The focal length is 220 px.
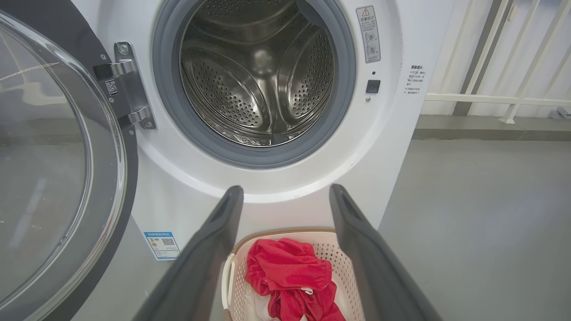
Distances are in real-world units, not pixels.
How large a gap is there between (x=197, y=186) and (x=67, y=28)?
0.308m

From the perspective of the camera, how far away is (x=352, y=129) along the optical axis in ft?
1.356

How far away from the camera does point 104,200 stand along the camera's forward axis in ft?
0.805

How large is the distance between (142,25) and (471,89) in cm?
171.0

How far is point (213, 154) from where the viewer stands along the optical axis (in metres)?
0.422

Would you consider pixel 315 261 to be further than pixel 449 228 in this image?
No

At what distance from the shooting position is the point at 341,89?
372mm

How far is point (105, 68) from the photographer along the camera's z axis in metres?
0.278

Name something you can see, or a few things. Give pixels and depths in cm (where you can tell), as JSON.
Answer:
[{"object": "white washing machine", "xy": [393, 147], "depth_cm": 41.9}, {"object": "white railing", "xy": [495, 97], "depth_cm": 124.8}, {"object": "cream basket", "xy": [335, 258]}]

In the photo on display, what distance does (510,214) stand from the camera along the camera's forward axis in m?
0.729

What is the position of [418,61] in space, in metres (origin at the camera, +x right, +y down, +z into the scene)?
(0.216, -0.154, 0.344)

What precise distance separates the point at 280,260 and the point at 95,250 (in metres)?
0.307

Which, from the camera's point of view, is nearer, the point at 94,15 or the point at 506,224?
the point at 94,15

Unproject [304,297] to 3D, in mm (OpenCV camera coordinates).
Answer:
(37, 271, 406)

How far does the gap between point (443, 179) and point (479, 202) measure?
159 millimetres

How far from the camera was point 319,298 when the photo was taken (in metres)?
0.412

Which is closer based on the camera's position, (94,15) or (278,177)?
(94,15)

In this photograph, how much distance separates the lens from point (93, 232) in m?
0.229
